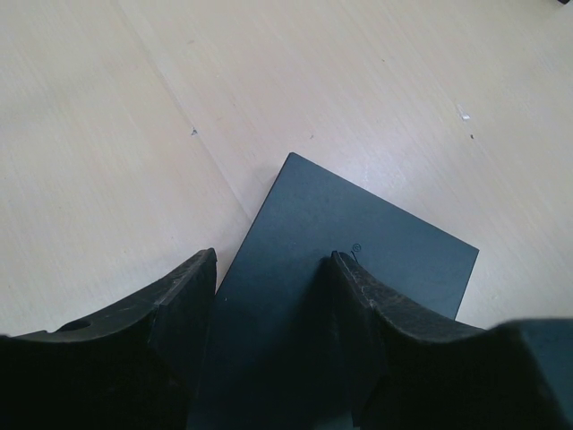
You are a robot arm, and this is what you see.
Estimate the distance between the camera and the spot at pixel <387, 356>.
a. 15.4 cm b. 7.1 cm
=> b
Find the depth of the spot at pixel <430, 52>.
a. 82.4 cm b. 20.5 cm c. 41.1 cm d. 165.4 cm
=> b
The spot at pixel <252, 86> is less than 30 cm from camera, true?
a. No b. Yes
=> b
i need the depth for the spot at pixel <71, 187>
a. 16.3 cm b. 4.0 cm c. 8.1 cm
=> a
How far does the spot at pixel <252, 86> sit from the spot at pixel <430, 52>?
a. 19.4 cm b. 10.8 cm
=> b
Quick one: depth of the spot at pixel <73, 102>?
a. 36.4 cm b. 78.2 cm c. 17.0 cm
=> c
